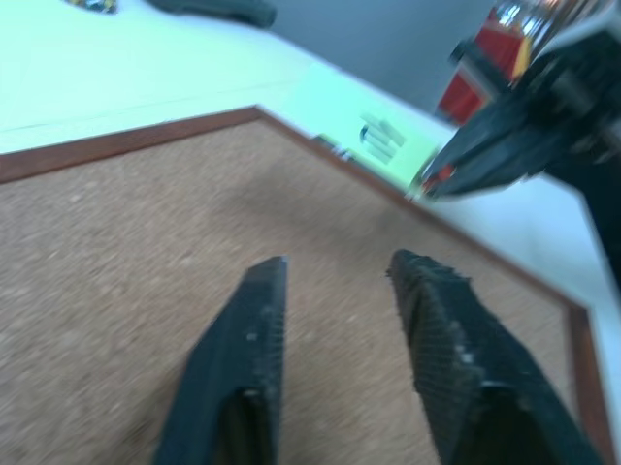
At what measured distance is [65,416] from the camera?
4.05 inches

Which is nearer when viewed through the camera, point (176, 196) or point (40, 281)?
point (40, 281)

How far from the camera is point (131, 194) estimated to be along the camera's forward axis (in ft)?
0.599

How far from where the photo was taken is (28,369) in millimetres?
108

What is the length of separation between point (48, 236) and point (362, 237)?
6.05 inches

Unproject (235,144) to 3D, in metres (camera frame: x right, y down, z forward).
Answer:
(-0.050, -0.061, 0.259)

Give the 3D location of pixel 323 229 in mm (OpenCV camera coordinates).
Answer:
(8, -3, 217)

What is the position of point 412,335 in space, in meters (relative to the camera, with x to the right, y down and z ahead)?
(0.022, 0.021, 0.080)

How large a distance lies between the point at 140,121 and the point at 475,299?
0.256 metres

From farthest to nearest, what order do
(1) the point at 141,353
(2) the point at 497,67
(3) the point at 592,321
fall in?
(3) the point at 592,321 → (2) the point at 497,67 → (1) the point at 141,353

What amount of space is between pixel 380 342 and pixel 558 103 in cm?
12.8

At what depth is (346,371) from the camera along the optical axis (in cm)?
14.7

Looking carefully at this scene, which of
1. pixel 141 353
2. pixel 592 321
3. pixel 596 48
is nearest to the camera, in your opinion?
pixel 141 353

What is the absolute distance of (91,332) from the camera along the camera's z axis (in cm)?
12.3

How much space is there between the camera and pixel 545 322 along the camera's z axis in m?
0.225

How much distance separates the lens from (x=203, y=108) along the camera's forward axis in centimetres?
31.3

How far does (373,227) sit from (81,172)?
16.1cm

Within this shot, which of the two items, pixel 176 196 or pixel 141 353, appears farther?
pixel 176 196

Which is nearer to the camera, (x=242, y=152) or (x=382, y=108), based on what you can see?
(x=382, y=108)

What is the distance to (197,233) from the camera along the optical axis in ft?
0.580

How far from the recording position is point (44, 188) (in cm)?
16.5

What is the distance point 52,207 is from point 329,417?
0.456ft

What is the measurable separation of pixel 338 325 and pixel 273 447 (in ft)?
0.342
